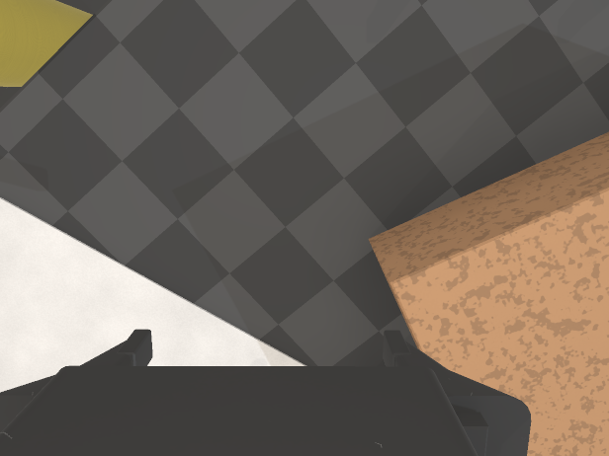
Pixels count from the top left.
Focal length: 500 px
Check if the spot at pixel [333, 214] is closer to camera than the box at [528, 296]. no
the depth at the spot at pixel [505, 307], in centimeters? 19.1 centimeters
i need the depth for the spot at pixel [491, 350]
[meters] 0.195 meters
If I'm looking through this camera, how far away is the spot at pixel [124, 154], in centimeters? 23.3 centimeters
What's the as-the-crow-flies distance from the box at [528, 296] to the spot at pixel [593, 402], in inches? 2.2 inches
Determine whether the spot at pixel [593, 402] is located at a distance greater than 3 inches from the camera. yes
